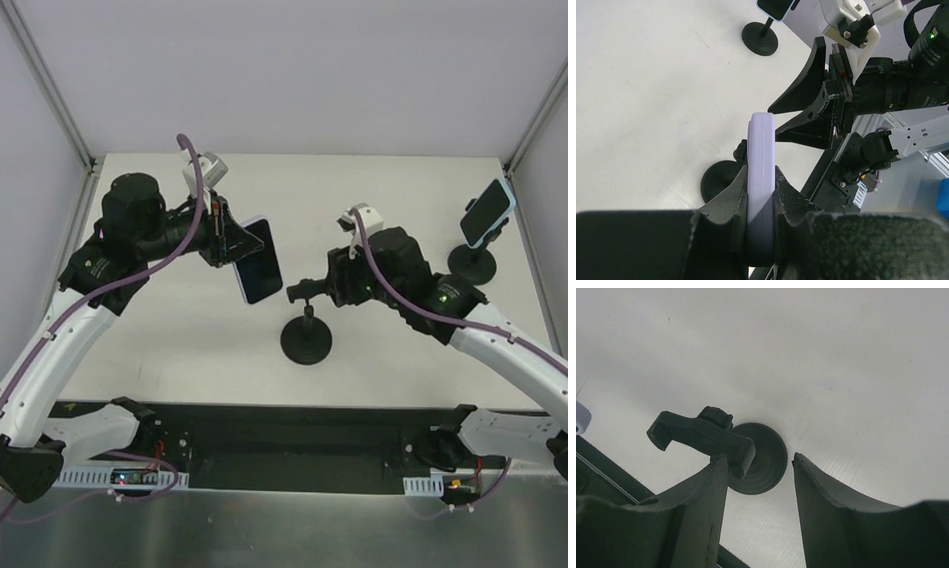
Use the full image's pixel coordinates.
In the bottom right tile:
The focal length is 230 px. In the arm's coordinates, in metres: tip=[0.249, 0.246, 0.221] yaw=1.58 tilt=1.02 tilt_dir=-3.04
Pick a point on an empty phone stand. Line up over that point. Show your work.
Empty phone stand: pixel (702, 437)
Where the gripper would land: (783, 459)
Gap right in the picture: about -0.042 m
Gap up in the picture: about 0.014 m
Picture right, in the arm's axes = (cos(yaw), sin(yaw)) = (cos(1.58), sin(1.58)) = (-0.009, 1.000)
Picture up, in the arm's axes = (-sin(yaw), cos(yaw)) = (-1.000, -0.009)
Move = gap right * picture right + gap up * picture up = -0.042 * (-0.009, 1.000) + 0.014 * (-1.000, -0.009) = (-0.014, -0.042) m
New position = tip + move = (0.249, 0.246) + (-0.014, -0.042) = (0.235, 0.204) m
Length of the move = sqrt((-0.014)^2 + (-0.042)^2) = 0.044 m
Already lined up (within 0.02 m)? 0.044 >= 0.02, so no
